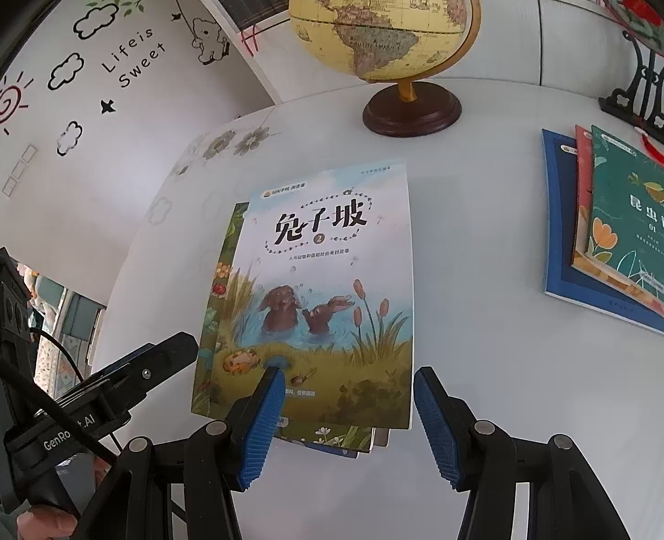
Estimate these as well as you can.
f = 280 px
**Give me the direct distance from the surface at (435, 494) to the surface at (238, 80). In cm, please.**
232.9 cm

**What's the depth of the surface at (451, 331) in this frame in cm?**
20.1 cm

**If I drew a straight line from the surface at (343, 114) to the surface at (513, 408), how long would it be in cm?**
43.8 cm

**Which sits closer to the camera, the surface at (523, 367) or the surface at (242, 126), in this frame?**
the surface at (523, 367)

